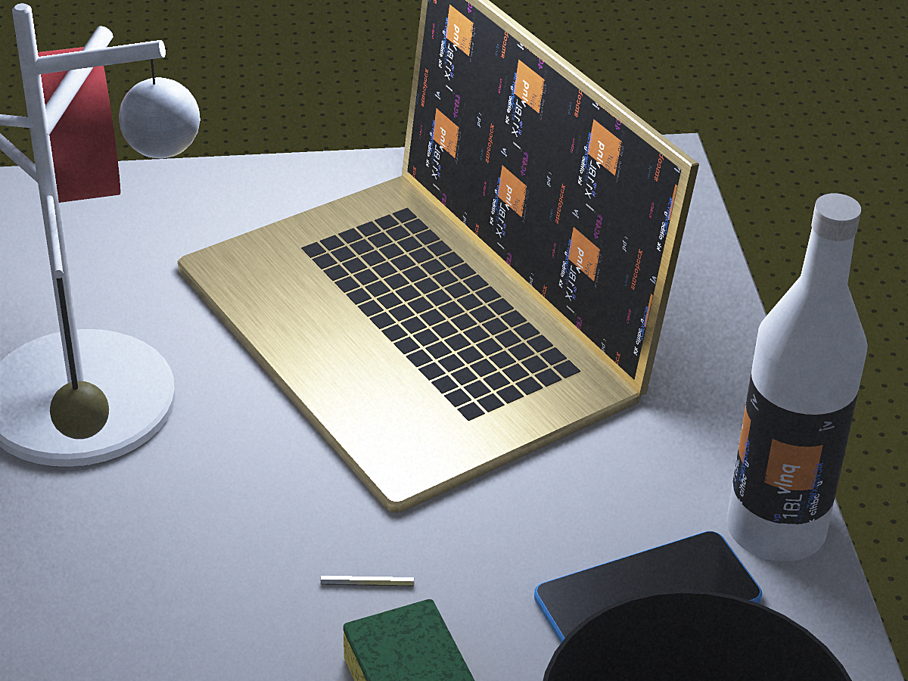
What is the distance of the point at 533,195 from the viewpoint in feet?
5.169

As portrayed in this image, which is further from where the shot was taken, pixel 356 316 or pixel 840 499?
pixel 840 499

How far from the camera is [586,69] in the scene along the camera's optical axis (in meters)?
3.650

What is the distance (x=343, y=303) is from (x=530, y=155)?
0.203 metres

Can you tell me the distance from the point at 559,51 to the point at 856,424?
1.133 metres

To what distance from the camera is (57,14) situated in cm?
376.0

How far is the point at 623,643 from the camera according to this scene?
124.5 cm

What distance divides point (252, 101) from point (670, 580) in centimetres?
231.4

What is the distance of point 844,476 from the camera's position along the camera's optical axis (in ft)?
9.242

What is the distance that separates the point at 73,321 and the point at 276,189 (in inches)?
13.25

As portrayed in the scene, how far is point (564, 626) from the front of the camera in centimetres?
134.2

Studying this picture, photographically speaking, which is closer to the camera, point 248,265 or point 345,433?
point 345,433

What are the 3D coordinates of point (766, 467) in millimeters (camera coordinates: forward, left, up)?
(1353, -224, -92)

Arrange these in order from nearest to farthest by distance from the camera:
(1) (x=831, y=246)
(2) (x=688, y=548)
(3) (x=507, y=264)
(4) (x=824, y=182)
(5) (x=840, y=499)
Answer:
(1) (x=831, y=246), (2) (x=688, y=548), (3) (x=507, y=264), (5) (x=840, y=499), (4) (x=824, y=182)

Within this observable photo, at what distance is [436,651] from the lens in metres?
1.286

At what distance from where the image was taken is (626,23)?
3783 millimetres

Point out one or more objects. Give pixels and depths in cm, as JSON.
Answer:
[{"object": "ball", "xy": [159, 118], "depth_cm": 130.6}]

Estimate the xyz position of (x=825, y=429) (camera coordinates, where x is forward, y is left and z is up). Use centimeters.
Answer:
(131.9, -26.0, -6.2)
